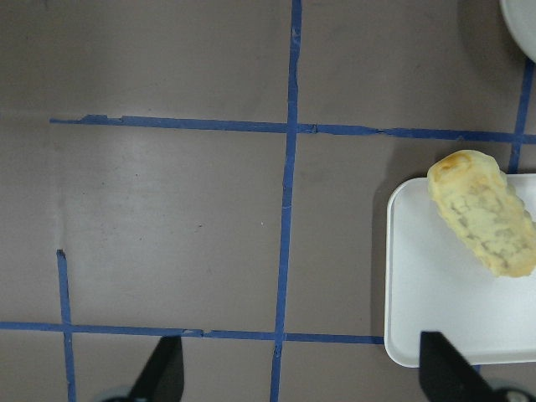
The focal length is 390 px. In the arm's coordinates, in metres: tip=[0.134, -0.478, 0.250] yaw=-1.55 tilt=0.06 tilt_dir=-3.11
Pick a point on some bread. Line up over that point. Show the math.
Bread: pixel (479, 205)
Where the gripper would land: (281, 213)
Offset right in the image ≈ 0.185 m
Offset up in the image ≈ 0.014 m
Image right, in the arm's axes = (cos(yaw), sin(yaw)) = (cos(-1.55), sin(-1.55)) = (0.021, -1.000)
Image up, in the arm's axes = (-sin(yaw), cos(yaw)) = (1.000, 0.021)
Move = offset right · image right + offset up · image up = 0.185 · (0.021, -1.000) + 0.014 · (1.000, 0.021) = (0.018, -0.185) m
New position = tip + move = (0.134, -0.478) + (0.018, -0.185) = (0.152, -0.663) m
Length of the move = √(0.018² + (-0.185)²) = 0.186 m
Lined up to begin with (within 0.02 m)? 0.186 ≥ 0.02, so no
